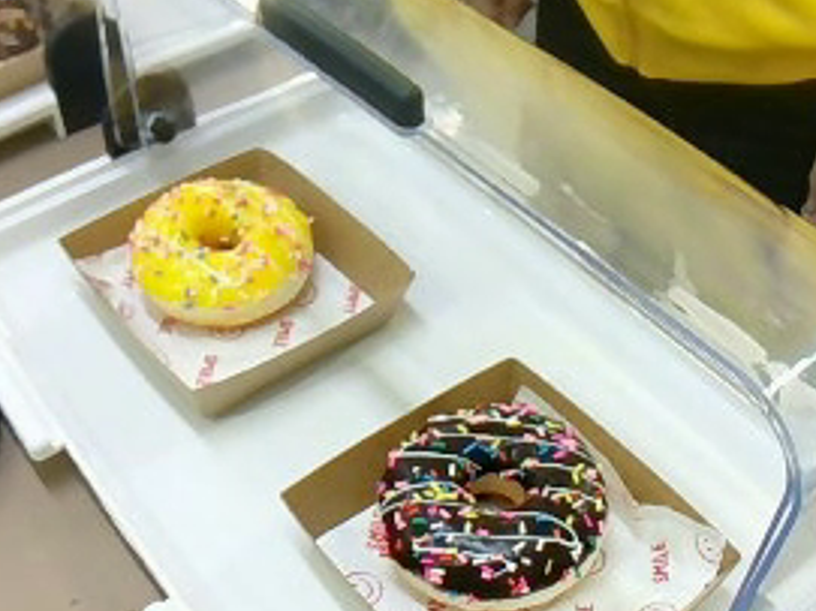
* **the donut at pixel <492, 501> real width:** 3.7 in
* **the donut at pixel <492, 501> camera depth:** 17.8 in
